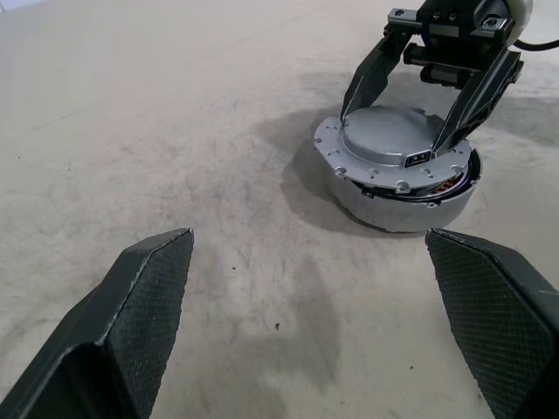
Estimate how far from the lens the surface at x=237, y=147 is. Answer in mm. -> Roughly 268 millimetres.
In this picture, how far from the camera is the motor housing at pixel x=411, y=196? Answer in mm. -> Estimated at 183 millimetres.
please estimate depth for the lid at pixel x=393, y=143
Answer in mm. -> Around 196 millimetres.
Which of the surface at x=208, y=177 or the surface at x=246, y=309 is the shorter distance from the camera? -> I'd say the surface at x=246, y=309.
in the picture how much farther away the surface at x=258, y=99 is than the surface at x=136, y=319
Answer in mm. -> Just about 254 millimetres.
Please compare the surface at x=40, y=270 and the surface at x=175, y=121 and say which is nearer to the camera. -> the surface at x=40, y=270
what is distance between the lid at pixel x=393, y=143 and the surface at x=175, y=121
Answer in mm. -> Around 194 millimetres, point to point.
